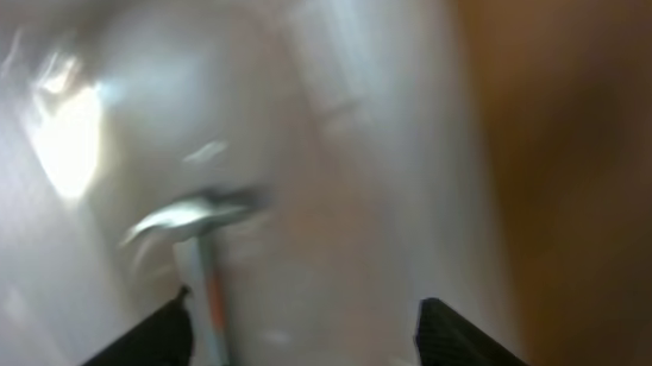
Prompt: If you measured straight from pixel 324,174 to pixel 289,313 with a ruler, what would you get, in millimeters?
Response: approx 92 mm

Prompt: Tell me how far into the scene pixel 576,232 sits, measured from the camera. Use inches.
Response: Depth: 10 in.

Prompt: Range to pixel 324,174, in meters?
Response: That's 0.23 m.

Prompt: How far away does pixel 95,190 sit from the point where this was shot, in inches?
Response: It's 8 in away.

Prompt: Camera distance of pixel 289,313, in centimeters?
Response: Pixel 289,313 sits about 24 cm away.

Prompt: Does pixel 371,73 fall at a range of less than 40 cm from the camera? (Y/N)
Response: Y

